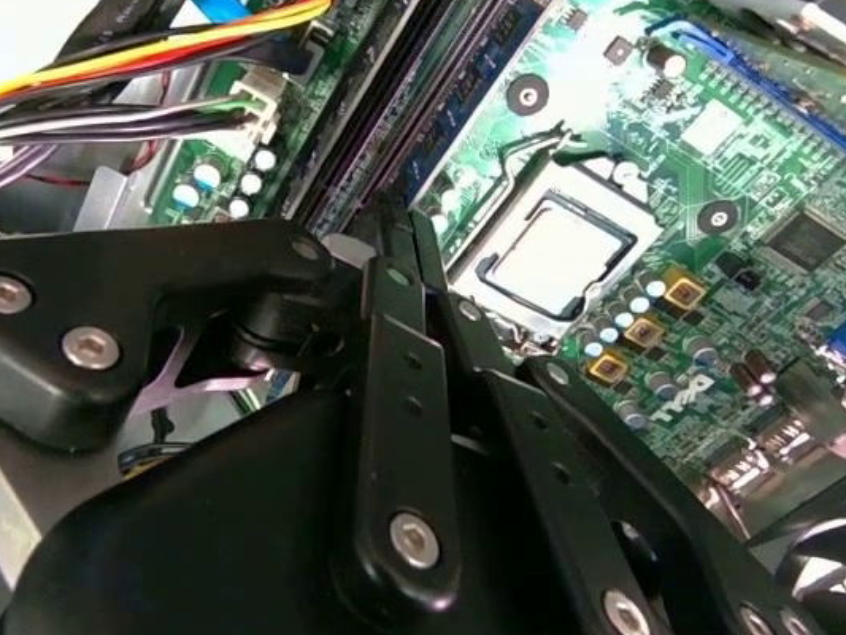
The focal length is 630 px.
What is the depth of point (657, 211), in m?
0.196
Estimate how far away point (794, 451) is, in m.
0.235
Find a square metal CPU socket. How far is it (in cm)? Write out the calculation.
Pixel: (562, 235)
Opposite edges: (504, 316), (605, 181)
Apparent size = √((605 - 504)² + (316 - 181)²) = 169 px
True size ≈ 5.4 cm
Depth = focal length × true size / apparent size = 630 × 5.4 / 169 = 20.1 cm
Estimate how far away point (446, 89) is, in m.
0.174
